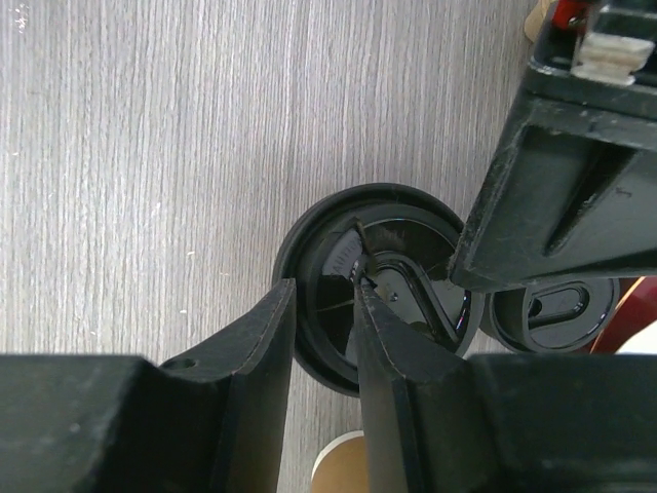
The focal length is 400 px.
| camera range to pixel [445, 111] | 0.26 m |
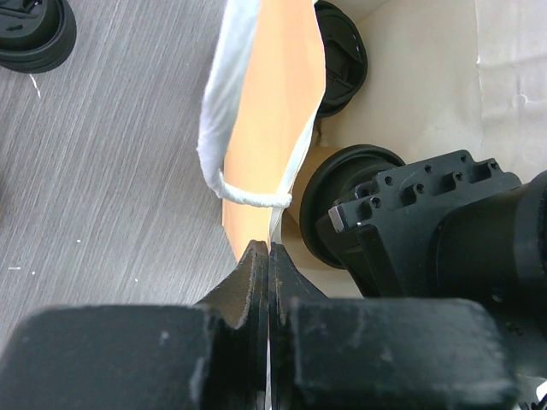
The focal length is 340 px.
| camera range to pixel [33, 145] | 0.33 m |
